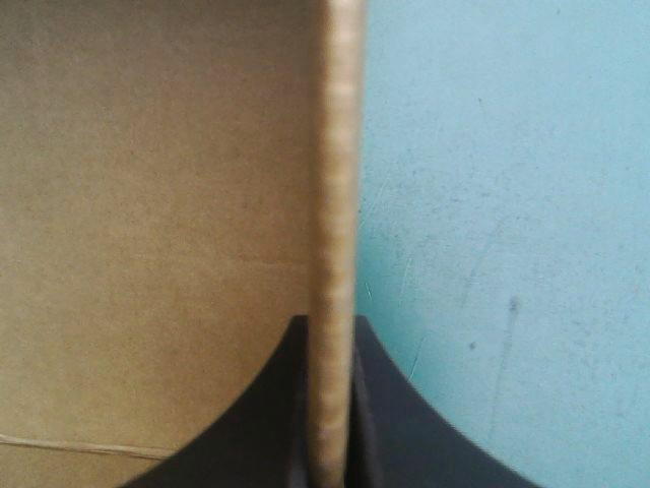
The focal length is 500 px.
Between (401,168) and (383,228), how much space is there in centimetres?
4.6

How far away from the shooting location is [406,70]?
1.227 ft

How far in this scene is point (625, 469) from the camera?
0.999ft

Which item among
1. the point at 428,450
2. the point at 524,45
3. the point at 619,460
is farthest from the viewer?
the point at 524,45

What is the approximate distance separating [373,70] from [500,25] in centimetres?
9.7

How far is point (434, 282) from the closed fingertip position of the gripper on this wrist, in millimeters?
231

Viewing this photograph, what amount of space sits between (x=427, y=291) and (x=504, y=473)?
281mm

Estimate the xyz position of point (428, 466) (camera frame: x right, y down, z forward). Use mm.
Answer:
(13, 31, 64)

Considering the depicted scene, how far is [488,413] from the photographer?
0.320m

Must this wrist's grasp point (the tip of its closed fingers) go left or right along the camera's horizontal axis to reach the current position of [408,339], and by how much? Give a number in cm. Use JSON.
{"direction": "right", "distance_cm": 5.5}

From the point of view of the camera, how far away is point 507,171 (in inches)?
13.78

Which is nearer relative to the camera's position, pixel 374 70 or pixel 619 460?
pixel 619 460

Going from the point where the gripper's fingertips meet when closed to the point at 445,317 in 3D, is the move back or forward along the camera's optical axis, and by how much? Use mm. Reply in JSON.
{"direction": "forward", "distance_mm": 213}

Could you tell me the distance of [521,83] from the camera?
361mm

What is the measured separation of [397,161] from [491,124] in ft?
0.231

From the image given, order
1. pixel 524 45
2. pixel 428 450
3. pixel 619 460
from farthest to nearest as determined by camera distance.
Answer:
pixel 524 45, pixel 619 460, pixel 428 450

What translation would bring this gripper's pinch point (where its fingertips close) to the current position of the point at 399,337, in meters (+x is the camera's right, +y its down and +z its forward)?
(0.050, 0.046, 0.214)

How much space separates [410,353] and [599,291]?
0.419ft

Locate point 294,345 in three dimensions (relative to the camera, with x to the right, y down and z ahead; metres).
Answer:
(-0.006, 0.025, 0.102)

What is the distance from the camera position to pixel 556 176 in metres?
0.345

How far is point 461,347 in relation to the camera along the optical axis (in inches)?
13.00

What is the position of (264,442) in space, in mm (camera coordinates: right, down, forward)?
(-8, 31, 70)

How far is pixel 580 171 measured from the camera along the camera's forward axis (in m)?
0.344

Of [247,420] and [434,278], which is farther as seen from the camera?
[434,278]

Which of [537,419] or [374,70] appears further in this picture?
[374,70]

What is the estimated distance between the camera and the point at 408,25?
38.1cm

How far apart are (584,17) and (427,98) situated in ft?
0.412
